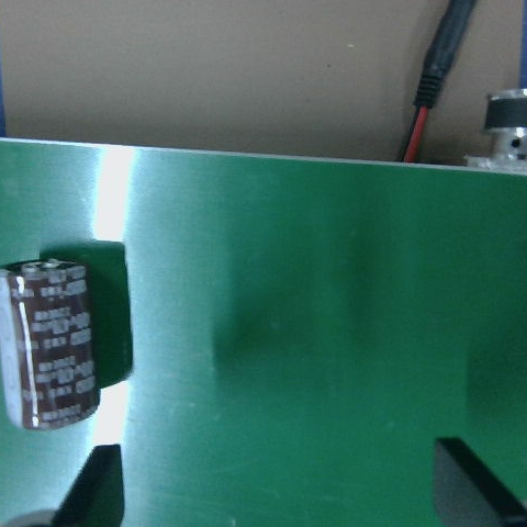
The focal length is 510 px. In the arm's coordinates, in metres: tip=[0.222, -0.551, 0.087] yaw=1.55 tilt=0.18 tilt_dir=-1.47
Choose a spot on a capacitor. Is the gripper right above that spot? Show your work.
Capacitor: pixel (42, 302)
Going straight down, the gripper lands at: (280, 422)
Error right in the image ~ -0.077 m
Error up in the image ~ 0.046 m
Image right, in the arm's axes = (cos(yaw), sin(yaw)) = (cos(1.55), sin(1.55)) = (0.021, 1.000)
Image up, in the arm's axes = (-sin(yaw), cos(yaw)) = (-1.000, 0.021)
Move = error right * image right + error up * image up = -0.077 * (0.021, 1.000) + 0.046 * (-1.000, 0.021) = (-0.048, -0.076) m
Target = tip + move = (0.222, -0.551) + (-0.048, -0.076) = (0.174, -0.627) m
Length of the move = sqrt((-0.048)**2 + (-0.076)**2) = 0.090 m
Lined up (within 0.02 m)? 0.090 >= 0.02, so no
